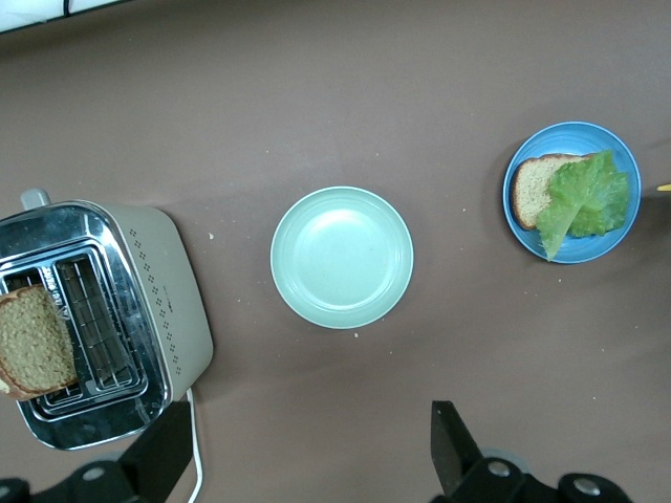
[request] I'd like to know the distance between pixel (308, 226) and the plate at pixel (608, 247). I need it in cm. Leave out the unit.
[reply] 43.1
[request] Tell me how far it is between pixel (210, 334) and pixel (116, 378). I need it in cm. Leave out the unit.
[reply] 18.0
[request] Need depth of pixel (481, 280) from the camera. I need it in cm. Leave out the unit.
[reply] 59.8
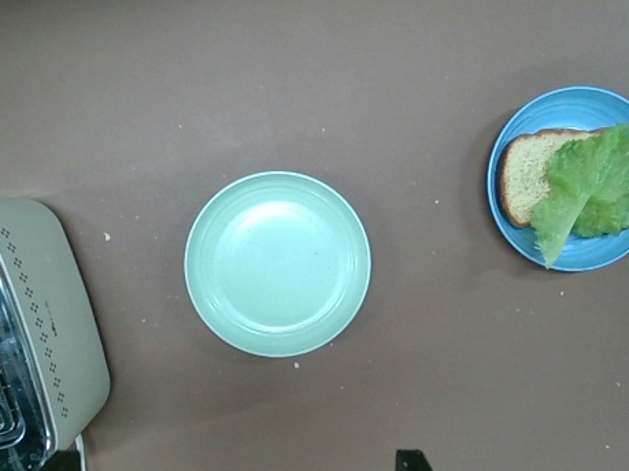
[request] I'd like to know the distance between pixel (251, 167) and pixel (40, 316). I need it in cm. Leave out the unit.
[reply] 26.6
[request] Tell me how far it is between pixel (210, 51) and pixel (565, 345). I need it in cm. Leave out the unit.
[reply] 52.0
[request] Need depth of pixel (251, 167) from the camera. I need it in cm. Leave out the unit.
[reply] 58.4
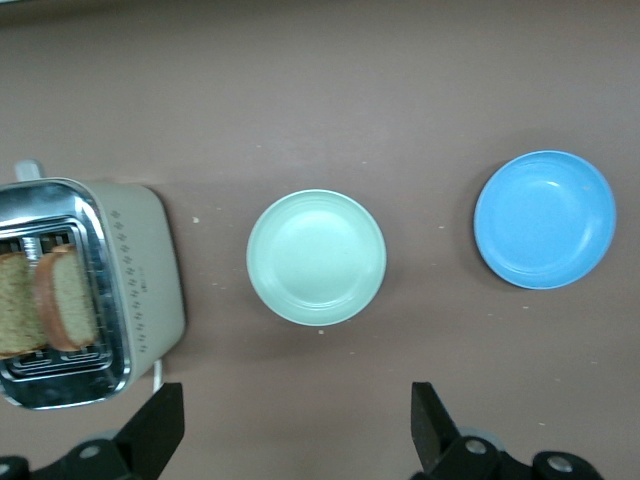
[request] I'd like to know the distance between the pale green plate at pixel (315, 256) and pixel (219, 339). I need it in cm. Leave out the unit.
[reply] 20.0
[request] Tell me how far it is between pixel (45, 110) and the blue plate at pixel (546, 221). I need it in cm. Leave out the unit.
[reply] 75.7
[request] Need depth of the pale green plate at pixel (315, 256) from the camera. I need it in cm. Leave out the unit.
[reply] 57.8
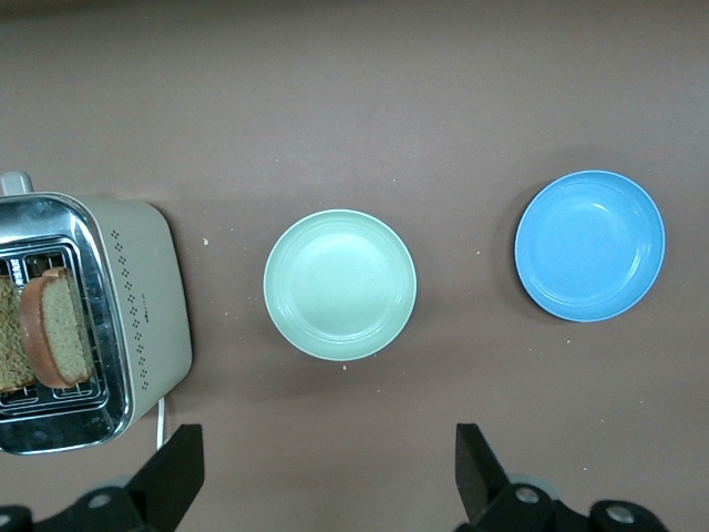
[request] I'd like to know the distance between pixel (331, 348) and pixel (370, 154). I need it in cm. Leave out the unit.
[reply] 26.3
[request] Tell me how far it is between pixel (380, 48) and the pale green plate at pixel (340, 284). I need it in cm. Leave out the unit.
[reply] 31.1
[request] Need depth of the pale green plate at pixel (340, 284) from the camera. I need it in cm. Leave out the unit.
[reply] 57.7
